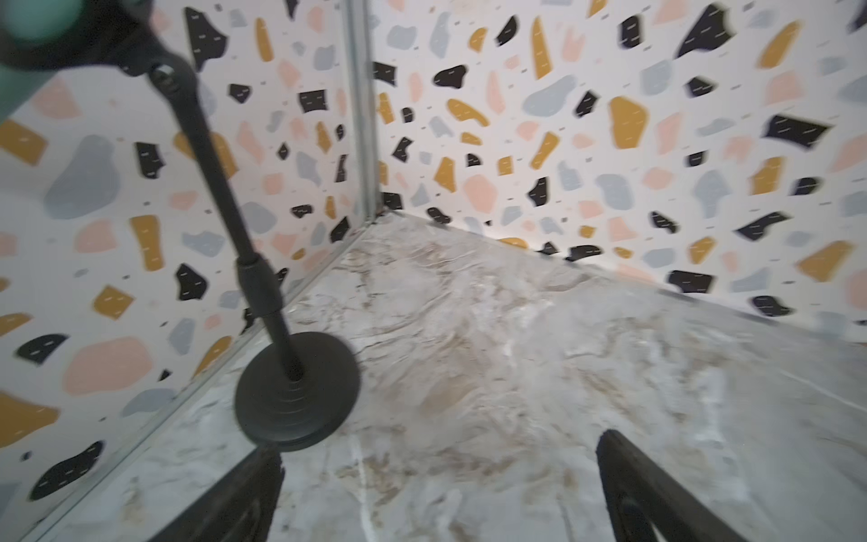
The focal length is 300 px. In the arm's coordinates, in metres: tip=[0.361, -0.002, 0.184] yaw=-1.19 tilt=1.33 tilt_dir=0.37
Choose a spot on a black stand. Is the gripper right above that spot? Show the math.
Black stand: at (295, 389)
Where the gripper would land: below the image
Offset right in the image ≈ -0.113 m
Offset up in the image ≈ 0.113 m
Image right, in the arm's axes = (cos(yaw), sin(yaw)) = (cos(-1.19), sin(-1.19)) = (0.372, -0.928)
Image up, in the arm's axes = (-sin(yaw), cos(yaw)) = (0.928, 0.372)
Move = offset right × image right + offset up × image up = -0.113 × (0.372, -0.928) + 0.113 × (0.928, 0.372) = (0.063, 0.147) m
New position = tip + move = (0.361, -0.002) + (0.063, 0.147) = (0.424, 0.145) m
Distance to move = √(0.063² + 0.147²) = 0.160 m
Lined up (within 0.02 m)? 0.160 ≥ 0.02, so no
